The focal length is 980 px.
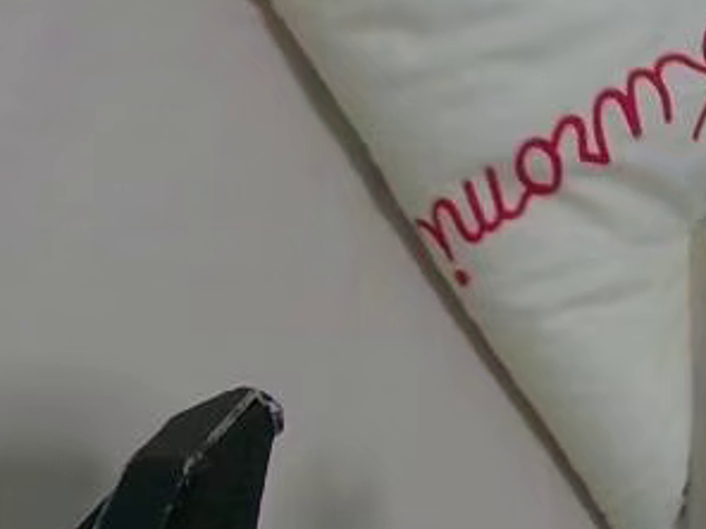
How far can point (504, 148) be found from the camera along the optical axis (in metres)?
0.356

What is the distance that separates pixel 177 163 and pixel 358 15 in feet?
0.288

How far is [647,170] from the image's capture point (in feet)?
1.147

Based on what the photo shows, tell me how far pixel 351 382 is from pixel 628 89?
0.147 metres

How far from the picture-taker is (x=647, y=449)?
34.4 cm

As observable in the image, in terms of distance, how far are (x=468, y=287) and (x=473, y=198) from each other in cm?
3.3

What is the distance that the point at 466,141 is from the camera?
0.361m

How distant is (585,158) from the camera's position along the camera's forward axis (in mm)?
348

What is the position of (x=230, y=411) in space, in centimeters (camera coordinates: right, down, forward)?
(-1.3, 1.6, 10.6)

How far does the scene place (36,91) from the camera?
0.348m

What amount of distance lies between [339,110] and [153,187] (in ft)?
0.274

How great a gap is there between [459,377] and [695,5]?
0.168m

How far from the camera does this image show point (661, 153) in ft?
1.147

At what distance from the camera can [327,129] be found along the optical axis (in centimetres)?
38.6

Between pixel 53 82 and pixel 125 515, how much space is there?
29.3 cm

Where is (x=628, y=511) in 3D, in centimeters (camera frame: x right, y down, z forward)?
(10.2, 9.2, 34.6)

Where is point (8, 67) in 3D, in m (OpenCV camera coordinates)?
(-0.115, -0.067, 0.349)

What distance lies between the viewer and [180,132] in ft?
1.189
